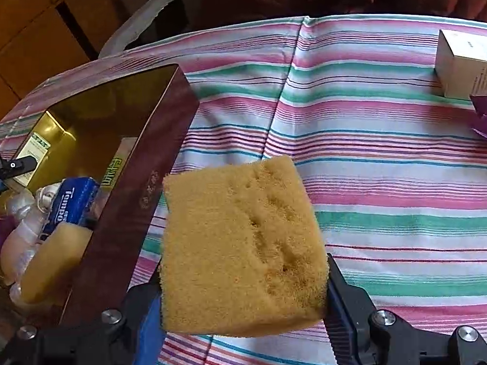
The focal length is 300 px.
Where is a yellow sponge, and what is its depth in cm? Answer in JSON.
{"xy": [244, 244], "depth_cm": 10.5}
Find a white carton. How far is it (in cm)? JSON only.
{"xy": [483, 70], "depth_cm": 18.7}
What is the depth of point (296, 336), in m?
0.157
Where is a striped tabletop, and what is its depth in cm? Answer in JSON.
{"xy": [418, 230], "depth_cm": 17.1}
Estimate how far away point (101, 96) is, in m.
0.350
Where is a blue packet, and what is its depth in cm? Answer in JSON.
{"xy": [74, 205], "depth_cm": 23.9}
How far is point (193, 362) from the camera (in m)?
0.162
